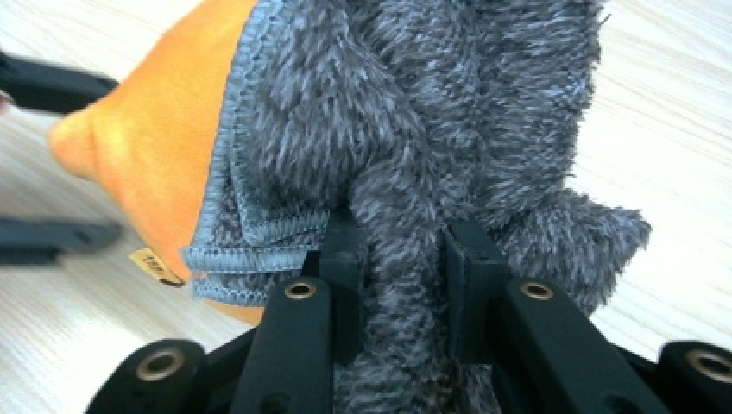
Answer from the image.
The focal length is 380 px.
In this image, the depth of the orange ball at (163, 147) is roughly 11.1 centimetres.
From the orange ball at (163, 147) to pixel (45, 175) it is 15.9 centimetres.
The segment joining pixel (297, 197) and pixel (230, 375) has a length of 4.2 centimetres.
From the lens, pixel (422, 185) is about 8.9 centimetres away.
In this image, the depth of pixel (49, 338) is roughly 17.9 centimetres.
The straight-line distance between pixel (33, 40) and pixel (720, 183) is 42.7 centimetres.
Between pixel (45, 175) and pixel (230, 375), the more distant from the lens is pixel (45, 175).
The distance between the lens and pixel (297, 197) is 9.1 centimetres.
